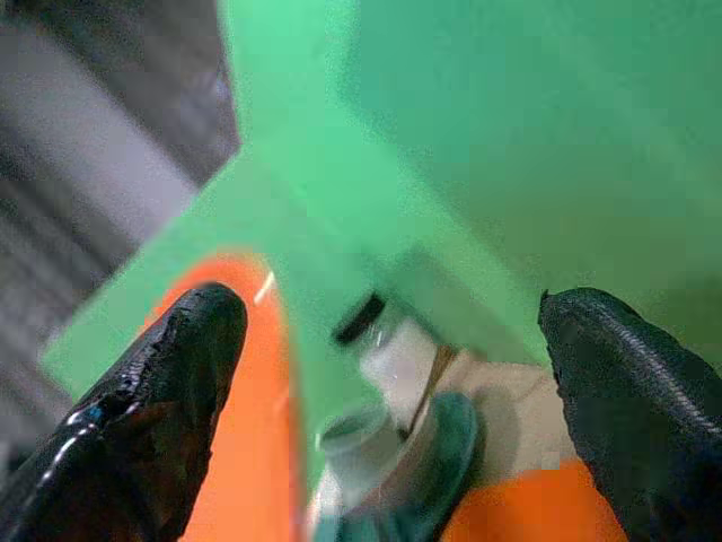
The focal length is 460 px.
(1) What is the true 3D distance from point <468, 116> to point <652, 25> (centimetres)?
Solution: About 9.5 cm
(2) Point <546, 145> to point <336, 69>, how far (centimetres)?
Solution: About 15.6 cm
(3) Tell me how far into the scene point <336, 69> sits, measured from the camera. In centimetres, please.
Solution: About 29.2 cm
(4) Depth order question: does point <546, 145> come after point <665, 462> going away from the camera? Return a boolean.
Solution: True
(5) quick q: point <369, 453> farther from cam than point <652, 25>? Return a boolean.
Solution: True
